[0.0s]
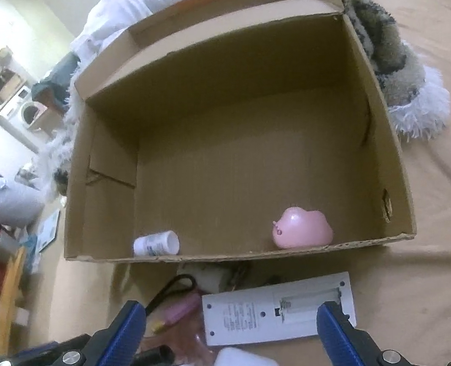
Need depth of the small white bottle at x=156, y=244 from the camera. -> I'd say 25.6 centimetres.
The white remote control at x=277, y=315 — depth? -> 17.3 centimetres, roughly.
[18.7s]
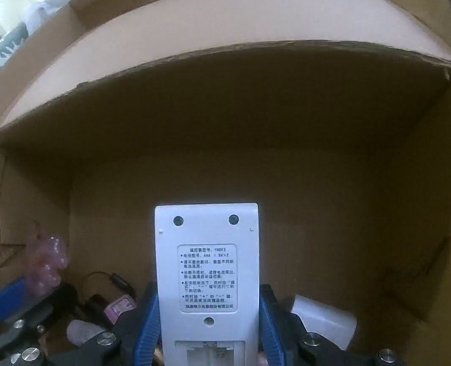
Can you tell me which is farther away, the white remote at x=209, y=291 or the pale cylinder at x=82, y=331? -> the pale cylinder
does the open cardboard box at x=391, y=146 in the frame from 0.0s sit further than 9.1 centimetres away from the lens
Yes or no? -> Yes
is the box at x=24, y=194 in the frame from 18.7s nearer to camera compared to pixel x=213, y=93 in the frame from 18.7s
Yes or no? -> No
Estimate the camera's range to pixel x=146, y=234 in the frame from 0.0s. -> Approximately 29.4 centimetres.
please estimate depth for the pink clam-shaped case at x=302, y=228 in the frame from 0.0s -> The depth is 21.0 centimetres.
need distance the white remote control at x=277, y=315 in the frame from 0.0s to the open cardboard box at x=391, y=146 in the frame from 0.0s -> It's about 14.4 centimetres.
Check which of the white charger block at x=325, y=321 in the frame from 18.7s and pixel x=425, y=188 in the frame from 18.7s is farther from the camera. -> The white charger block at x=325, y=321 in the frame from 18.7s is the farther one.
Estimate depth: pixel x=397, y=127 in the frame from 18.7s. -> Estimated at 11.2 centimetres.
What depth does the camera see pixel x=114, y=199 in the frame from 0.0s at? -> Pixel x=114, y=199 in the frame from 0.0s sits about 28.8 centimetres away.
